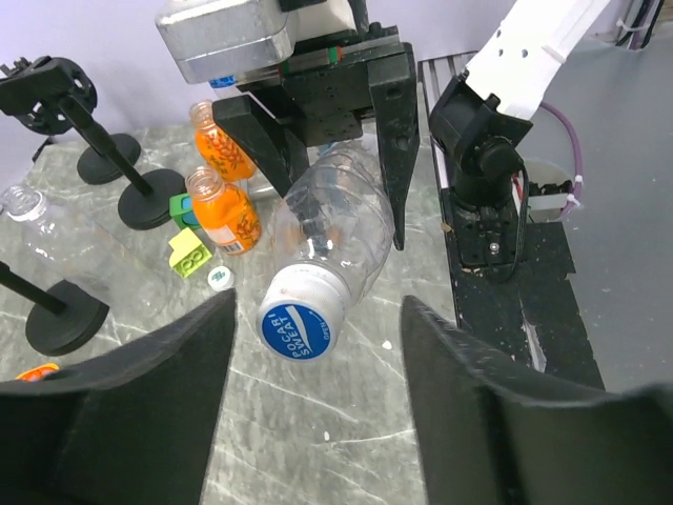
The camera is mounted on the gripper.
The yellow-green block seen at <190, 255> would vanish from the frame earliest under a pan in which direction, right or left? right
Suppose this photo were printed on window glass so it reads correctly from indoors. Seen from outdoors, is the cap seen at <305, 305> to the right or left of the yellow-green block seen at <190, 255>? left
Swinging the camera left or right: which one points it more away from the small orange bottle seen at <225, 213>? right
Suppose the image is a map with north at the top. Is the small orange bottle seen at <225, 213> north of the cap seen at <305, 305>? yes
